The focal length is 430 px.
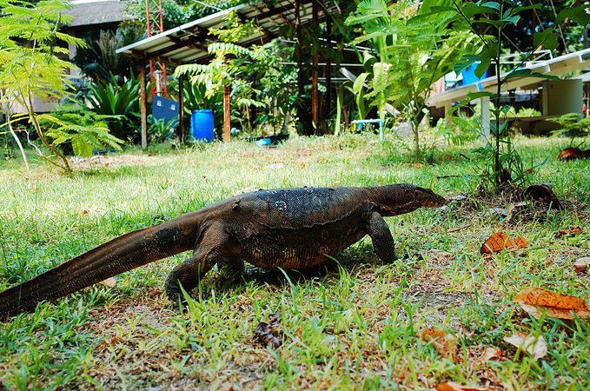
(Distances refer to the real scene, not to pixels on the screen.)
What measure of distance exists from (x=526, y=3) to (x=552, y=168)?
54.8ft

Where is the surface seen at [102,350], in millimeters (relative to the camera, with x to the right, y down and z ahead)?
(-818, 657, 1822)

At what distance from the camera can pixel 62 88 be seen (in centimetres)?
564

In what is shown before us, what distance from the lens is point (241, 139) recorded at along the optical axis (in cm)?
1080

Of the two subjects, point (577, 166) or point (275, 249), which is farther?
point (577, 166)

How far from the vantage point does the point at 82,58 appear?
20391 millimetres

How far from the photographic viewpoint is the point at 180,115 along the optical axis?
459 inches

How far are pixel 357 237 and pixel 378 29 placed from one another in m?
4.34

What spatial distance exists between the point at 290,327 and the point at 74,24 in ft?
88.7

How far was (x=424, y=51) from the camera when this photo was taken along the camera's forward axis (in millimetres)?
5648

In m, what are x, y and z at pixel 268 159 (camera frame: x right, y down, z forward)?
(-0.46, -0.62, 7.41)

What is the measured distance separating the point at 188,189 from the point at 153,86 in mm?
10047

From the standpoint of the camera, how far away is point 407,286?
235 cm

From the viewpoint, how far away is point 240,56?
1070 cm

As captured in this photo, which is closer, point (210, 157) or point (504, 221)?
point (504, 221)

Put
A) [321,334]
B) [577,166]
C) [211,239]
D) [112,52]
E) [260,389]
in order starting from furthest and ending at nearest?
[112,52], [577,166], [211,239], [321,334], [260,389]

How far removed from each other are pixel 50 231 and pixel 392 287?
2.66 meters

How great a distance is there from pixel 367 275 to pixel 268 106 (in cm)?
1283

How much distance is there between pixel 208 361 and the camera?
1.70 m

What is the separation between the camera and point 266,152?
27.0 feet

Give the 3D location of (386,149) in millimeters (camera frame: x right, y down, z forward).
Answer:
(1536, -783, 7238)

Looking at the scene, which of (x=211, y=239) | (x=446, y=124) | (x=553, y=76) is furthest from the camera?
(x=446, y=124)

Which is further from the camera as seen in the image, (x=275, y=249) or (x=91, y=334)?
(x=275, y=249)
